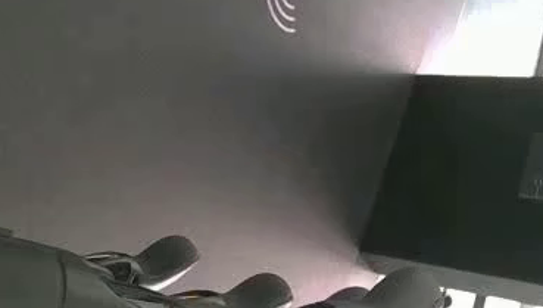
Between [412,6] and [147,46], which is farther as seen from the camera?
[412,6]

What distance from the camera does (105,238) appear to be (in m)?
0.24

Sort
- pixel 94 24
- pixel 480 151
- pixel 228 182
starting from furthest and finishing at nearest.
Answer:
pixel 480 151
pixel 228 182
pixel 94 24

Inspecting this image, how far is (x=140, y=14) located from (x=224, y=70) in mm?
56

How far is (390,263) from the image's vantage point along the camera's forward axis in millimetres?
410

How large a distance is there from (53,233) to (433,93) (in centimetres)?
30.7

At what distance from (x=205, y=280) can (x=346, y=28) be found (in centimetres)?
17.5

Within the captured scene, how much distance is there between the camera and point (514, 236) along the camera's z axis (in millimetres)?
373

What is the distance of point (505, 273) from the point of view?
1.200 ft

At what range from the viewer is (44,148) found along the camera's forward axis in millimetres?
211

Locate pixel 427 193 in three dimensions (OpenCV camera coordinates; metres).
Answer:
(0.101, 0.025, 0.413)

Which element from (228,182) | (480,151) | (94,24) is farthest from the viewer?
(480,151)

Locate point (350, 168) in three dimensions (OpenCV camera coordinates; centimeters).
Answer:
(4.9, 0.9, 39.6)

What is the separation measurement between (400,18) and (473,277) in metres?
0.18

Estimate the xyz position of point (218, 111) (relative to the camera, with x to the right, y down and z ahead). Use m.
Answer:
(-0.024, -0.019, 0.286)

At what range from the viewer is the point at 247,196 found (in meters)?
0.31

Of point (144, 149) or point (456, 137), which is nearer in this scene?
point (144, 149)

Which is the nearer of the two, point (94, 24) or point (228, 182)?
point (94, 24)

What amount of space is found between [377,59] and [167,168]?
202mm

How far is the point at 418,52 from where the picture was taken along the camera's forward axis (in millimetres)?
470

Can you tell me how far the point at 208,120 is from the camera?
280 mm

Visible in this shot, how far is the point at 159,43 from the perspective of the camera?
0.819 ft

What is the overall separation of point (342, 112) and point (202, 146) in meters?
0.13
